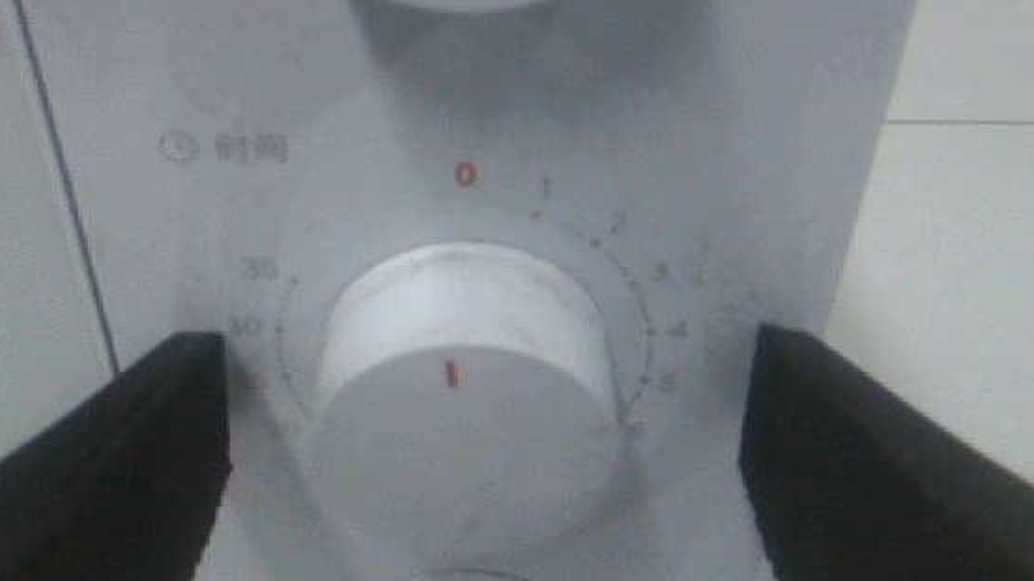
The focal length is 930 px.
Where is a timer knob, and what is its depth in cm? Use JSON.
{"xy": [460, 398], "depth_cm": 10.8}
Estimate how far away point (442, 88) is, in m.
0.105
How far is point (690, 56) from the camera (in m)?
0.104
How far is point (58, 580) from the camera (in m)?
0.075
